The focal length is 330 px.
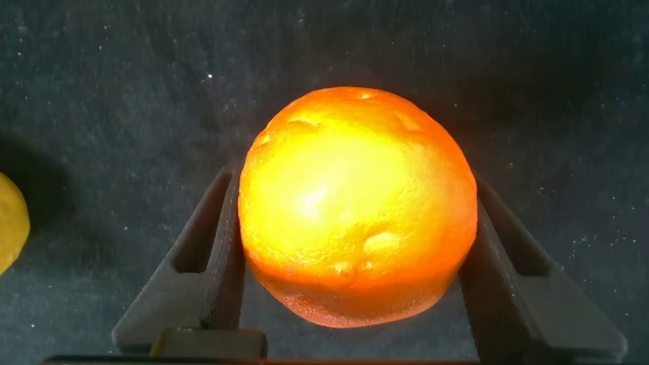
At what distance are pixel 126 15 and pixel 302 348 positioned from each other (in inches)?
6.91

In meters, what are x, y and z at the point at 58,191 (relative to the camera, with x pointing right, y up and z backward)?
(-0.113, -0.002, -0.139)

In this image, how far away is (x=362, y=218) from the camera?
7.6 cm

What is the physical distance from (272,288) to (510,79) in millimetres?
109

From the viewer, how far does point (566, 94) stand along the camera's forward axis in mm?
121

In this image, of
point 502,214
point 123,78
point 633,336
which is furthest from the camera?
point 633,336

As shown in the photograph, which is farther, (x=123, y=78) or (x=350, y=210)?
(x=123, y=78)

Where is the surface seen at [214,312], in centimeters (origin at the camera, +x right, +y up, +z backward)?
(-2.5, -2.9, -7.5)

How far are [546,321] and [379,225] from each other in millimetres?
41

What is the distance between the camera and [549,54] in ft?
0.375

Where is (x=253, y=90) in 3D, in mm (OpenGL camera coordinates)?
(-25, 35, -121)

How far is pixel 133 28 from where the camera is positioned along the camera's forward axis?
11.1 centimetres

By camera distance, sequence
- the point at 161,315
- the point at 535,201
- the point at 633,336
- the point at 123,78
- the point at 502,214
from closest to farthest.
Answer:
the point at 161,315 < the point at 502,214 < the point at 123,78 < the point at 535,201 < the point at 633,336

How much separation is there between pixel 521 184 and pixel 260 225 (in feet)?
0.374

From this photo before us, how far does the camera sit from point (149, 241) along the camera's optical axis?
151mm

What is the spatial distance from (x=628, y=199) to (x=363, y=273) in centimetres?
13.8

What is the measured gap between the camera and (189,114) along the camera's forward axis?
124 mm

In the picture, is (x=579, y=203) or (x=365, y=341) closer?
(x=579, y=203)

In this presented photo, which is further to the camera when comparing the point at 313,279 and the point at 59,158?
the point at 59,158

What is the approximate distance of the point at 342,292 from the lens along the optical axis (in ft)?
0.269

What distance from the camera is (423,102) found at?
12.3 centimetres

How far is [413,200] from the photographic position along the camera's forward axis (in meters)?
0.078

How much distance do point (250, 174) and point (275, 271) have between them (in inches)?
1.07
